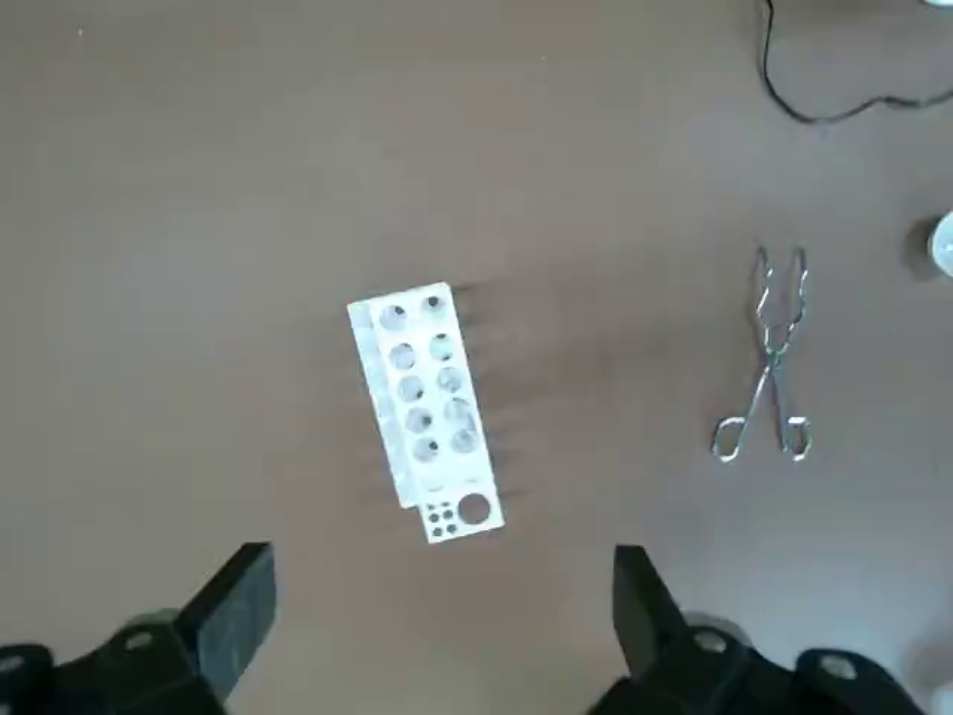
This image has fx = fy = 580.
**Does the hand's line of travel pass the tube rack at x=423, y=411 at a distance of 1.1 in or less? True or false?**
False

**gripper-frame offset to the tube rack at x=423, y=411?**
1.8 in left; 1.3 in down; 13.3 in forward

